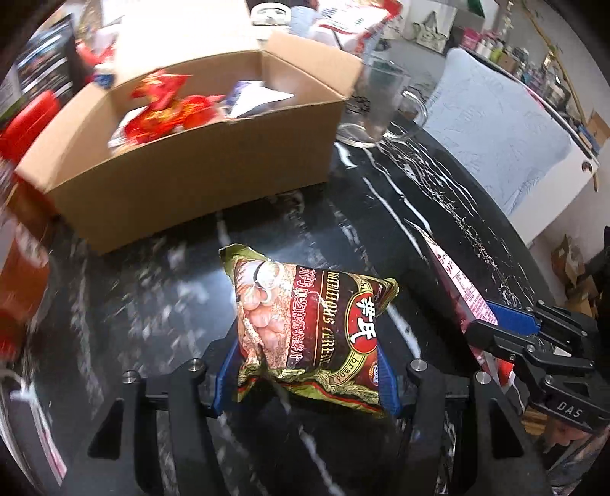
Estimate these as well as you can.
Input: Which has more distance from the camera: the cereal packet at x=309, y=324 or the cardboard box at x=198, y=160?
Output: Looks like the cardboard box.
Input: Please compare the spot at x=348, y=341 and the spot at x=384, y=440 and say which is nearer to the camera.
Output: The spot at x=348, y=341, I think.
Input: From the camera, how far is the spot at x=125, y=277? Use m.
Output: 0.154 m from the camera.
Input: The cereal packet at x=309, y=324 is how far from the cardboard box at x=198, y=160? Use m.
Output: ~0.127 m
Input: Tell me the distance from the camera to the spot at x=273, y=325. Use m.
Output: Approximately 0.089 m.
Input: What's the spatial distance between the spot at x=289, y=295 and the spot at x=348, y=341? Use m.
Output: I'd say 0.030 m.
